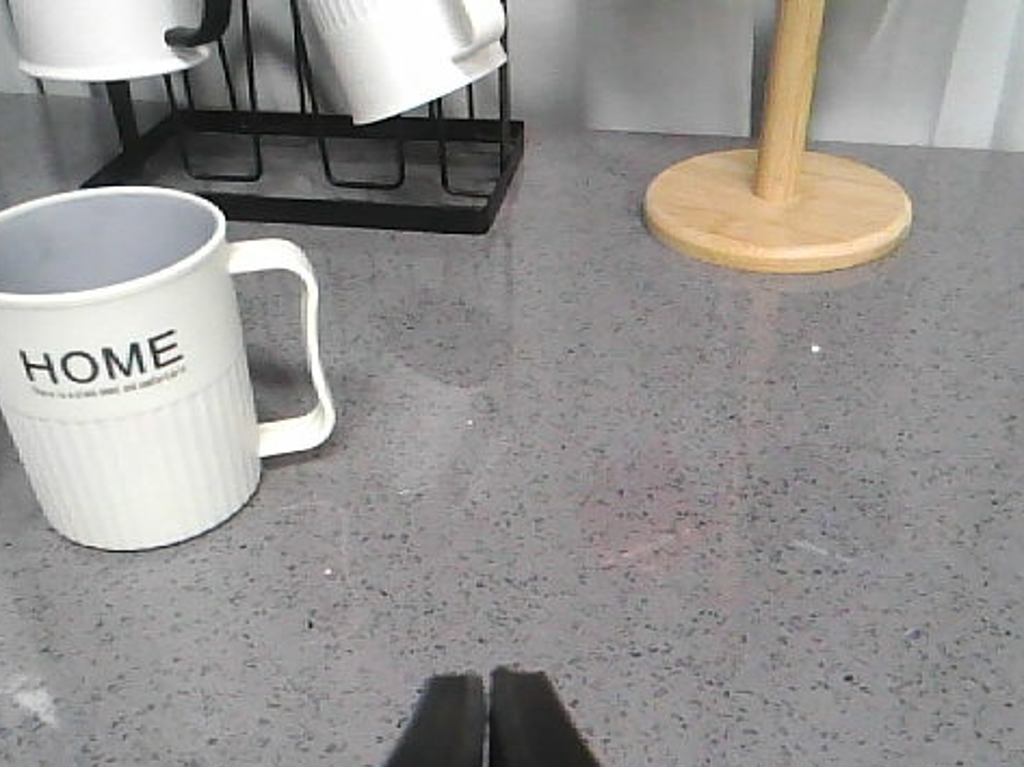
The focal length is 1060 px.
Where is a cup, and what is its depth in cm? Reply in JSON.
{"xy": [96, 302], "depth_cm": 30.3}
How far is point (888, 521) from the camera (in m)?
0.362
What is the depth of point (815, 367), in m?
0.441
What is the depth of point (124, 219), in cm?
36.7
